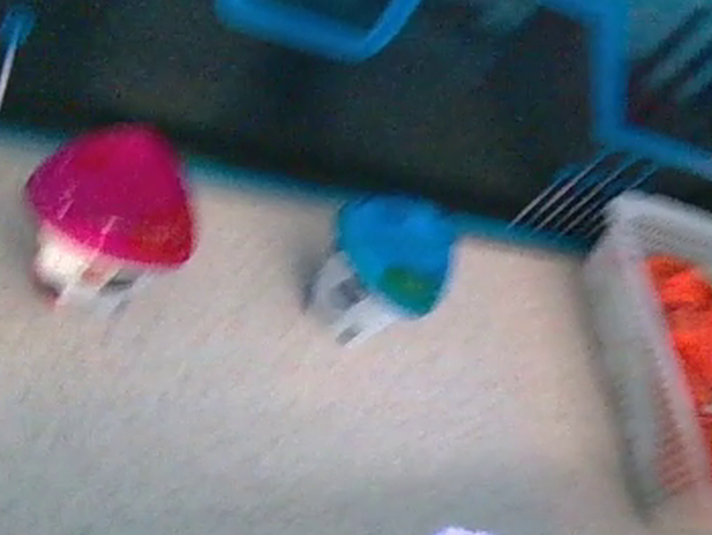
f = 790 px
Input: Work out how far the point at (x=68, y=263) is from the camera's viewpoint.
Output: I'd estimate 493 millimeters.
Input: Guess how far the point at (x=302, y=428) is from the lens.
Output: About 581 millimeters from the camera.
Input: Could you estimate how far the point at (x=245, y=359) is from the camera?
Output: 588 millimeters, roughly.
